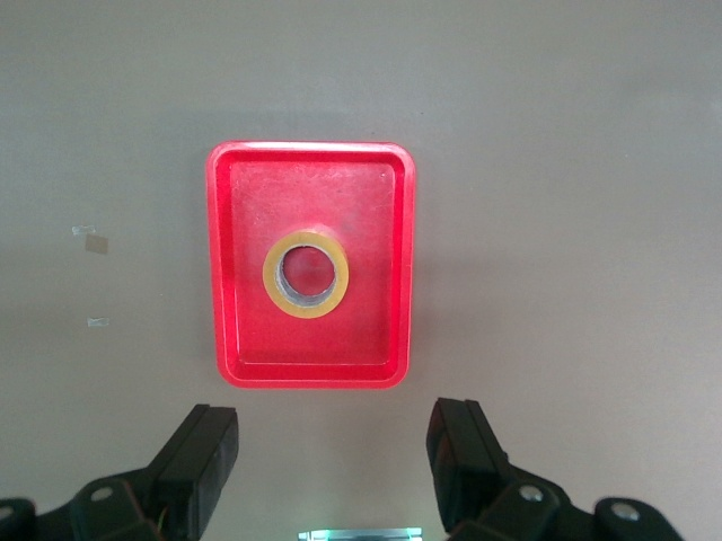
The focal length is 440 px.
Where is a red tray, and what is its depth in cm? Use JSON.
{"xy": [311, 219], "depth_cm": 58.9}
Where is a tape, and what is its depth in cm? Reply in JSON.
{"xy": [299, 304], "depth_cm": 57.1}
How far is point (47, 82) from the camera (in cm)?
54.8
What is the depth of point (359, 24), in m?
0.54
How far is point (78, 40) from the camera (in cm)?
53.9
